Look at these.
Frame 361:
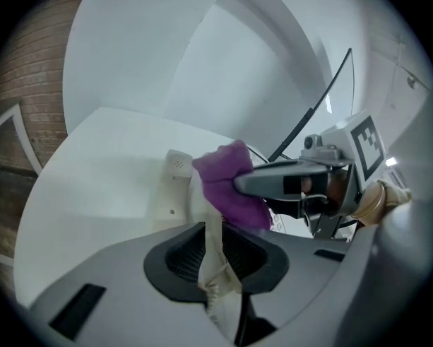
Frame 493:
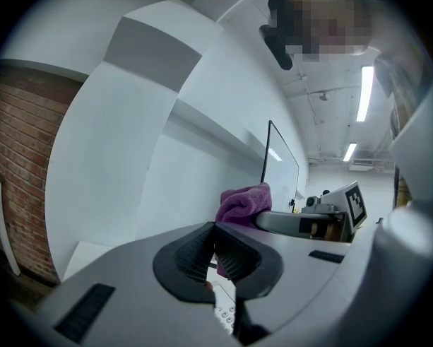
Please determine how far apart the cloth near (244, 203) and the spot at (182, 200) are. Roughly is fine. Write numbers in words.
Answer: Six hundred twelve millimetres.
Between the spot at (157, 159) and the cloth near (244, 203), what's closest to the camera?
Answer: The cloth near (244, 203).
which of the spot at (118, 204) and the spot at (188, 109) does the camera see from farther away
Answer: The spot at (188, 109).
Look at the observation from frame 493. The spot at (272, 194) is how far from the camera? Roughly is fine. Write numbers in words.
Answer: Eight hundred thirty-eight millimetres.
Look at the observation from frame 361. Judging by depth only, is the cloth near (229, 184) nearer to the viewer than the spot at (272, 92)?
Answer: Yes.
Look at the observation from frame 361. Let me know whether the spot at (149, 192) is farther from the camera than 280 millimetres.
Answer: No.
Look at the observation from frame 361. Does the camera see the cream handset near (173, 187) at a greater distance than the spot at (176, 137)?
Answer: No.
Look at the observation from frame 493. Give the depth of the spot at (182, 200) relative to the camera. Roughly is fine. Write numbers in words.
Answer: Six hundred sixty-one millimetres.
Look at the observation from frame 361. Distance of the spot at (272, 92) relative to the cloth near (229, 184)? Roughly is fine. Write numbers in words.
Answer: Eight hundred ten millimetres.
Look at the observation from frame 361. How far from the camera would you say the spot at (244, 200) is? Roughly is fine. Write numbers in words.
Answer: One hundred twenty-eight millimetres.
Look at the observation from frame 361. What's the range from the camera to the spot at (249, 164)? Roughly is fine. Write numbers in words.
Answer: One hundred twenty-three millimetres.
